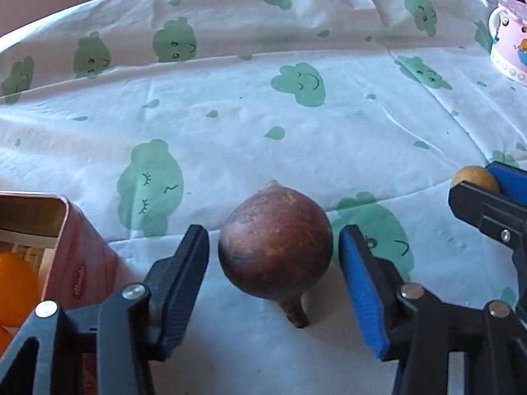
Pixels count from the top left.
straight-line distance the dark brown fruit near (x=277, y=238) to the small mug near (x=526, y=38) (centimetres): 35
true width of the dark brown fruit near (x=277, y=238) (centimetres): 4
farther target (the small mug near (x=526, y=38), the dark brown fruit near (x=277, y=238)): small mug
